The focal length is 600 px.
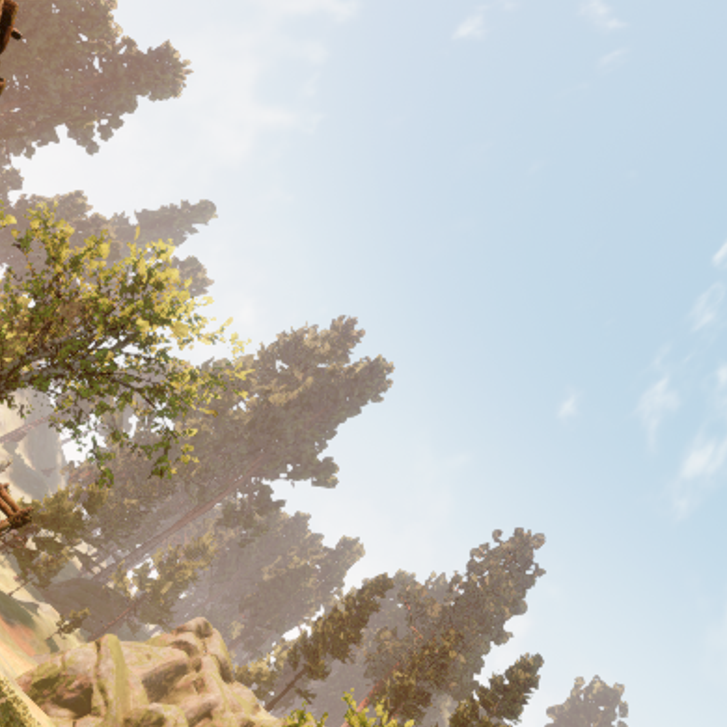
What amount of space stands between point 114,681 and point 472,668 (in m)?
51.0

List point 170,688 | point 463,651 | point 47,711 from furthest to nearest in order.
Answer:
point 463,651
point 170,688
point 47,711

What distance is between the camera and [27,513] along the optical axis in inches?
729

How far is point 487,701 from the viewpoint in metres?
47.9

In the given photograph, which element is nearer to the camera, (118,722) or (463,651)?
(118,722)

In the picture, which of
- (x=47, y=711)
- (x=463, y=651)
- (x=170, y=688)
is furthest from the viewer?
(x=463, y=651)

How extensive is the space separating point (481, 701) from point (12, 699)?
35051 millimetres

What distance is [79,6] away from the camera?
73952 mm

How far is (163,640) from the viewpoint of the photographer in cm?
5388

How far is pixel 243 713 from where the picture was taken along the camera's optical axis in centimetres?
4736

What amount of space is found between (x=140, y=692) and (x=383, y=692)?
74.8 ft

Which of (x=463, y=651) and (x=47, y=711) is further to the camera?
(x=463, y=651)

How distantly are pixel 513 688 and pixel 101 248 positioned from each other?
148ft

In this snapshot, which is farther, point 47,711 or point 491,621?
point 491,621

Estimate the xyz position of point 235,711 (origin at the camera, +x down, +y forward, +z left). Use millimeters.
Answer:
(26766, 48257, 9713)

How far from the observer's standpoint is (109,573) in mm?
81309

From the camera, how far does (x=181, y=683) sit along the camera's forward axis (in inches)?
1932

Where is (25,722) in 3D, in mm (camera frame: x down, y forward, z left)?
(15792, 28006, 14898)

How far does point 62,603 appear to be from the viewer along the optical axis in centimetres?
7577

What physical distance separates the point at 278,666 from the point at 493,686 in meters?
26.7

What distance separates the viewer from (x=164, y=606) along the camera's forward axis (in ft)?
238

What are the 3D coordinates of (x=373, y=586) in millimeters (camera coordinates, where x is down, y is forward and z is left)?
(22344, 61819, -1277)

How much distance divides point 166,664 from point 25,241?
3611 centimetres
